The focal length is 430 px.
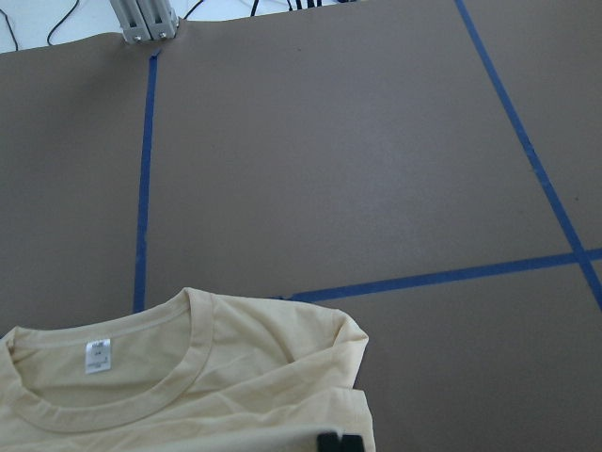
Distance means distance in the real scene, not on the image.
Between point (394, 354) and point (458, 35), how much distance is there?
0.403 metres

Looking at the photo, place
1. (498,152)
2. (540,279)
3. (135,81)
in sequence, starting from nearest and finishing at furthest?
(540,279) → (498,152) → (135,81)

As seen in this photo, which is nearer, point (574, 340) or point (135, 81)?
point (574, 340)

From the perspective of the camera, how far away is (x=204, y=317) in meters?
0.366

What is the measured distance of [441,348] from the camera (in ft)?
1.153

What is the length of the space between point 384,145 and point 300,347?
229mm

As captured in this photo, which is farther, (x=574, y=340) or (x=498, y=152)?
(x=498, y=152)

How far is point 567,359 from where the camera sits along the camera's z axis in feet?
1.116

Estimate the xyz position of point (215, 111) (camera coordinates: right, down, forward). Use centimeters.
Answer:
(-9.9, -13.0, 50.0)

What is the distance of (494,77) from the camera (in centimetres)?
49.6

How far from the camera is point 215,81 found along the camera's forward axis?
0.525 meters

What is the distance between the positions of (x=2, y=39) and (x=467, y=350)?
90.3cm

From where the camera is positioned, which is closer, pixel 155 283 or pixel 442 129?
pixel 155 283

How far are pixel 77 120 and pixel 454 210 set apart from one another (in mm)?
433

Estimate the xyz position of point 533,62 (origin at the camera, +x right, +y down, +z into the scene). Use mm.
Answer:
(269, -188, 503)

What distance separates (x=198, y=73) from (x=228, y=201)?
19.6cm

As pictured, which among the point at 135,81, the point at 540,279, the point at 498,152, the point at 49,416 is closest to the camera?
the point at 49,416

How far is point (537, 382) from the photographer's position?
33.3cm

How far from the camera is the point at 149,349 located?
1.191ft

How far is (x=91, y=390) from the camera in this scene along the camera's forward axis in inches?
13.74

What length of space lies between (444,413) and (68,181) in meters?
0.427

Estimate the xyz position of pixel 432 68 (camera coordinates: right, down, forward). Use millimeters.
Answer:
(153, -183, 510)

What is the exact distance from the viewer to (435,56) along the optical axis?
520 mm
